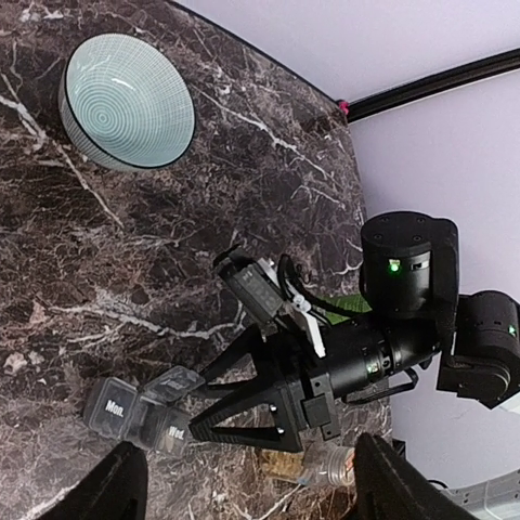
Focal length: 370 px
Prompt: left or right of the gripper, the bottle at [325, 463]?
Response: right

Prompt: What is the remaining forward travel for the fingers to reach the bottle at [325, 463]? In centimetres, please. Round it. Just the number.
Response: 14

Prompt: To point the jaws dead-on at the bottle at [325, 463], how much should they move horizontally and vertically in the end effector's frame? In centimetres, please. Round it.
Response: 7 right, then 21 down

